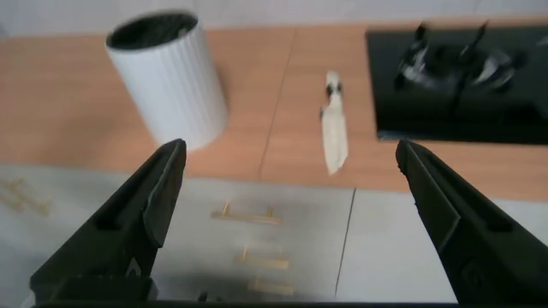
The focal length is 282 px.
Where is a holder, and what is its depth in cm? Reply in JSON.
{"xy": [167, 79], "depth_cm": 39.5}
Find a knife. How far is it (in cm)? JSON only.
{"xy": [333, 129], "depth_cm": 50.0}
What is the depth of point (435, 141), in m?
0.476
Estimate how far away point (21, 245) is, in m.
1.118
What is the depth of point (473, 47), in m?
0.611
